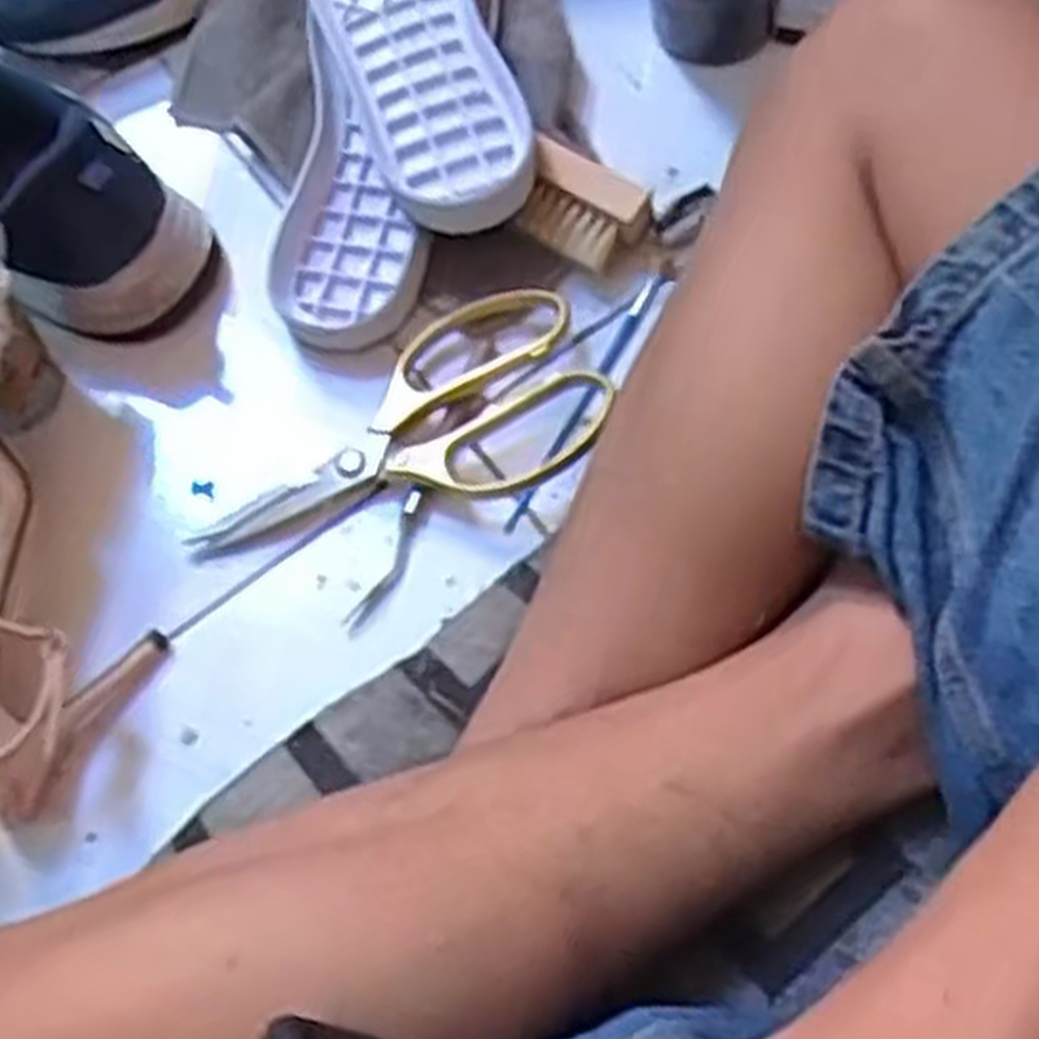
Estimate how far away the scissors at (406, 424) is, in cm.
61.3
